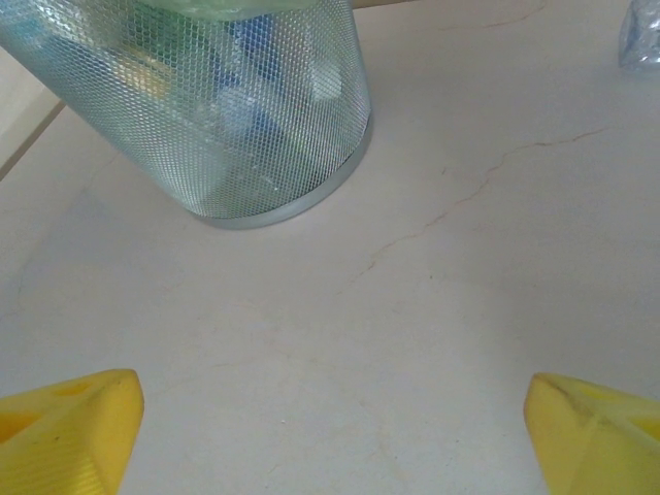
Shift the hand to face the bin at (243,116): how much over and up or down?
Left by 58 millimetres; up by 31 millimetres.
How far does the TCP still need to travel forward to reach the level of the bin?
201 millimetres.
